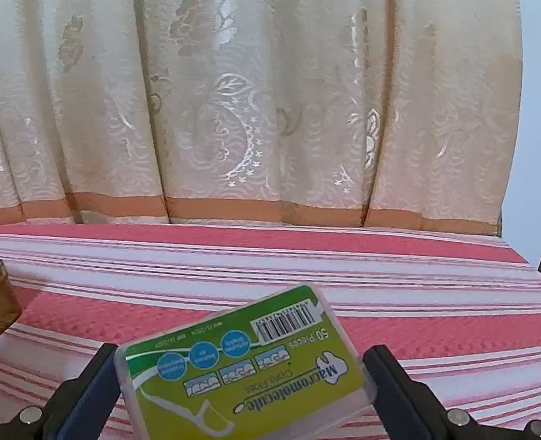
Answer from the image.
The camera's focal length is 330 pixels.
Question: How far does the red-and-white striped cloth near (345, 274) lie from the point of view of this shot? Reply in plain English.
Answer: The range from the camera to the red-and-white striped cloth near (345, 274) is 32.3cm.

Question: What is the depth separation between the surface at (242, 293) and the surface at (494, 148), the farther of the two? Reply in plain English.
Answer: In this image, the surface at (494, 148) is behind the surface at (242, 293) by roughly 10.5cm.

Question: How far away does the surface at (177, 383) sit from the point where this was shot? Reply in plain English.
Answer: Relative to the camera, the surface at (177, 383) sits at a depth of 8.6cm.

